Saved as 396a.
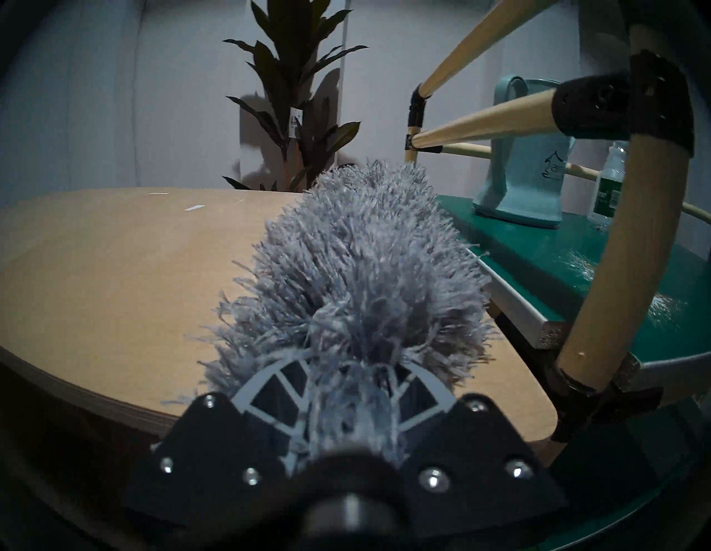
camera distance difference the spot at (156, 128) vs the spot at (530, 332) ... 129.6 centimetres.
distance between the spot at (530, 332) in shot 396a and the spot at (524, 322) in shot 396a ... 0.8 centimetres.
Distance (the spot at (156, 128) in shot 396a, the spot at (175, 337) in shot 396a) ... 191.3 centimetres.
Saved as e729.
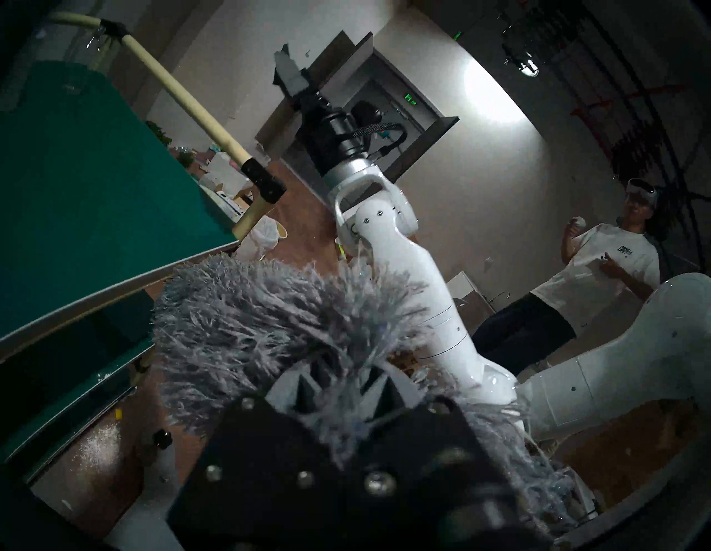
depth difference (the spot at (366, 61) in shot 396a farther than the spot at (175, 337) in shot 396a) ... 119.3 centimetres.
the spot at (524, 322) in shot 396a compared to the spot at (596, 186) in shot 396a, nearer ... The spot at (524, 322) in shot 396a.
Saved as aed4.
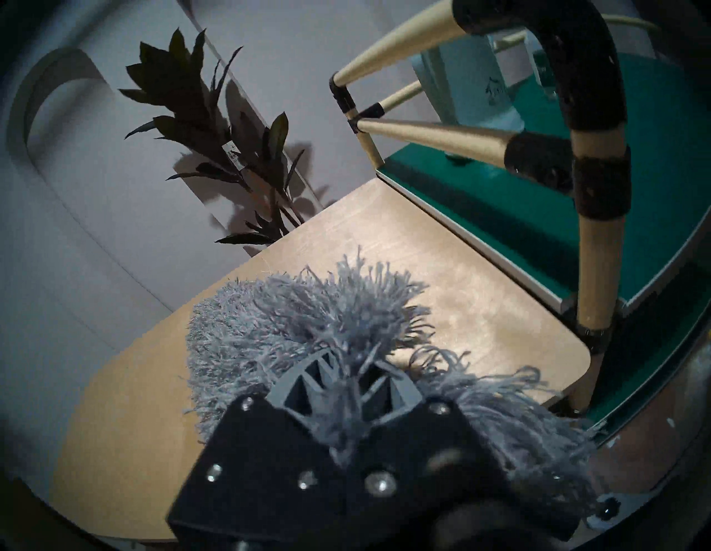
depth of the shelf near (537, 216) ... 26.8 centimetres.
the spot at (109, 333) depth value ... 155.3 centimetres.
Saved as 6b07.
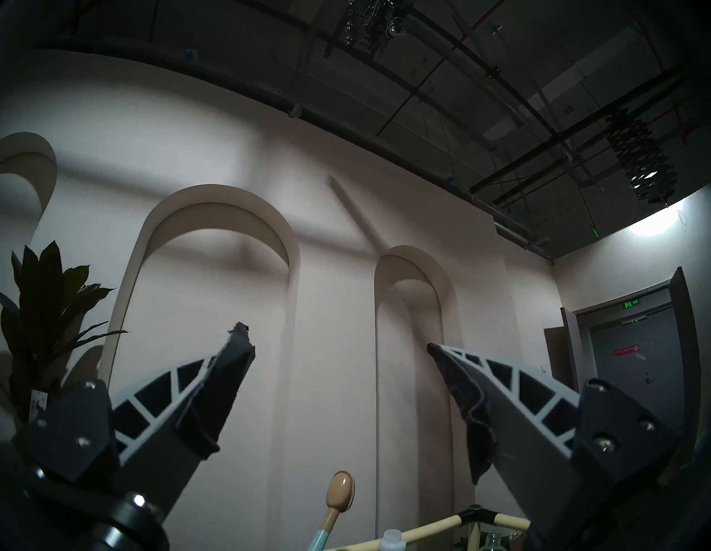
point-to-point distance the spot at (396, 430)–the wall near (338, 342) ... 74.3 centimetres.
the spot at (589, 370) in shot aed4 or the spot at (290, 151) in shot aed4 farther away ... The spot at (290, 151) in shot aed4.
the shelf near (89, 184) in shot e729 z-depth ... 28.9 centimetres.
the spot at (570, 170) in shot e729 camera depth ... 362.4 centimetres.
